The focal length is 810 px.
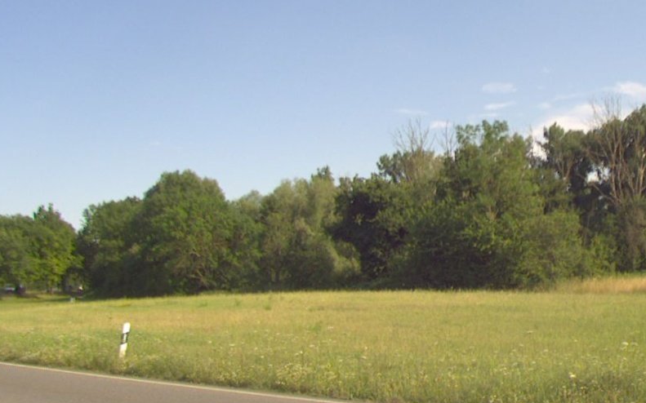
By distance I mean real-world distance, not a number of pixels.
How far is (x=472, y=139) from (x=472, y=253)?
8.87 m

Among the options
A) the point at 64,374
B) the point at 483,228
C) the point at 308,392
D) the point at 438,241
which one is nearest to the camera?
the point at 308,392

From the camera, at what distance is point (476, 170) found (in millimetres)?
60557

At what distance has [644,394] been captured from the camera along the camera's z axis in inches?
349

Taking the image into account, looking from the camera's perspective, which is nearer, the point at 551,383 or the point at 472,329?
the point at 551,383

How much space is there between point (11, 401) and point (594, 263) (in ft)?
183

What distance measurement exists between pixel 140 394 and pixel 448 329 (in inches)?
374

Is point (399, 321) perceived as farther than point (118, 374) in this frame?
Yes

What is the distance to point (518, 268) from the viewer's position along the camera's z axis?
60.1 meters

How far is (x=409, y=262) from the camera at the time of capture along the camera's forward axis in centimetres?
6962

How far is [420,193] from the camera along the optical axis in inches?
2995

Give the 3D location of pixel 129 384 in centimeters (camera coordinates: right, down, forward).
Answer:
(-355, 333, 1559)

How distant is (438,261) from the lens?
214 ft

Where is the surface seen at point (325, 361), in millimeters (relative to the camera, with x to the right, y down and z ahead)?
(66, 2849, 14879)

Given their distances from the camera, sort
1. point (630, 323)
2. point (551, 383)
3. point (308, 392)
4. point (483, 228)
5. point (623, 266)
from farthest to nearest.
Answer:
point (623, 266) > point (483, 228) > point (630, 323) > point (308, 392) > point (551, 383)

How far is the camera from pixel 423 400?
1090 cm

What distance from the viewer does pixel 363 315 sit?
89.8 ft

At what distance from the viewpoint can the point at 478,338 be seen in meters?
18.6

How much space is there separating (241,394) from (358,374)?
74.8 inches

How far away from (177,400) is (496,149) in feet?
167

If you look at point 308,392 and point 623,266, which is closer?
point 308,392

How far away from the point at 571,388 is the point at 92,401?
23.6 ft

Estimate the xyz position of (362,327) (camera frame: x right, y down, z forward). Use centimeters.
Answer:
(111, 339, 2245)
